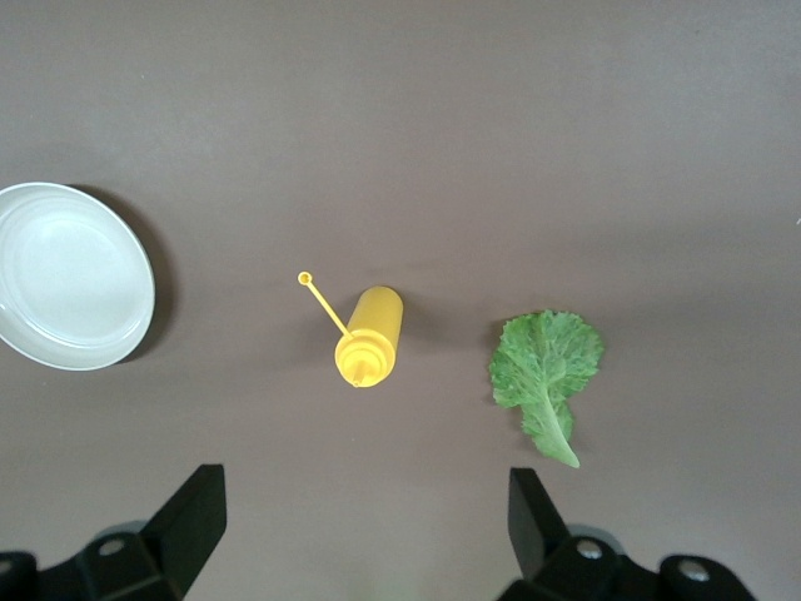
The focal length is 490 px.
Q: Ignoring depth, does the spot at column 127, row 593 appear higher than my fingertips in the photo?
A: no
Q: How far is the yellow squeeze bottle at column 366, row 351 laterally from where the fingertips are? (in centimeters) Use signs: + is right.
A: -1.5
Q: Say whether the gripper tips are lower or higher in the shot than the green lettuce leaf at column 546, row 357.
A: lower
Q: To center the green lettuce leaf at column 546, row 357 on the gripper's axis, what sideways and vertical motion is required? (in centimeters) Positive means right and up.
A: (15.9, -3.4)
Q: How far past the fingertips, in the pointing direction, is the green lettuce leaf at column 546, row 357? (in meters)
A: 0.326
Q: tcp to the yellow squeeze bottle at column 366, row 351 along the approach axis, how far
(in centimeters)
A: 20.1
